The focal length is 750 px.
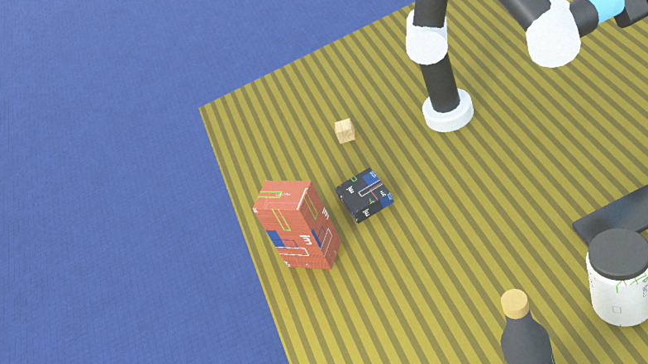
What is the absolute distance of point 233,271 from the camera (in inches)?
100.58

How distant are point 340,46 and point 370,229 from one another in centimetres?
57.3

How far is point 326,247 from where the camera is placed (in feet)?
4.148

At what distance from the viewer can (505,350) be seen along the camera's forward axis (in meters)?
0.916

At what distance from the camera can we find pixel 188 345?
2.403 metres

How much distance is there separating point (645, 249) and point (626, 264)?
3.3cm

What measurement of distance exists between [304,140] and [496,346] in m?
0.629

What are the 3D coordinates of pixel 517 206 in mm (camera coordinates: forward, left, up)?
(1243, -325, -42)

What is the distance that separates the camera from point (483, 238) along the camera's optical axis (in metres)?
1.222

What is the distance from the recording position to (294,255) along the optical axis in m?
1.282

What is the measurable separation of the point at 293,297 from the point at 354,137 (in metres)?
0.376

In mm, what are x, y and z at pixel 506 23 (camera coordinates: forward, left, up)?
(1583, -389, 339)

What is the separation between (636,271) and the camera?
0.952m

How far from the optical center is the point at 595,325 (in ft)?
3.461

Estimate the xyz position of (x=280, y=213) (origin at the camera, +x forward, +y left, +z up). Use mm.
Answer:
(1195, 69, -50)

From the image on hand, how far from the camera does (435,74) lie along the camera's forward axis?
52.72 inches

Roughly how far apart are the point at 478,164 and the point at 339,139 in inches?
11.61
